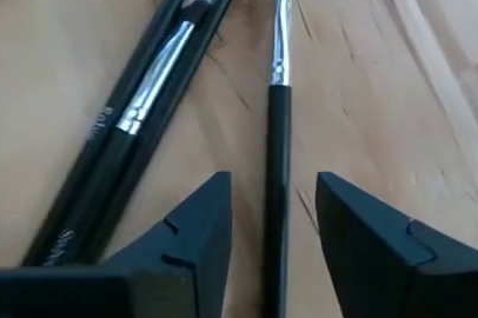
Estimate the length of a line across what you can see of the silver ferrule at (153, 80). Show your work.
Physical size ≈ 4.1 cm
Edges: (126, 131), (186, 21)
Size in the image = √((186 − 126)² + (131 − 21)²) = 125 px
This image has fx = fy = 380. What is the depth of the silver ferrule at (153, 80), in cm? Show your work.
Distance = focal length × physical size ÷ size in the image = 380 × 4.1 ÷ 125 = 12.5 cm
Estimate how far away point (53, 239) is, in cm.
10.5
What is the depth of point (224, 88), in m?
0.127
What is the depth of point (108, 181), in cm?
11.1
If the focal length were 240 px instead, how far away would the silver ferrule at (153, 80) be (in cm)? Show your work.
Distance = focal length × physical size ÷ size in the image = 240 × 4.1 ÷ 125 = 7.9 cm
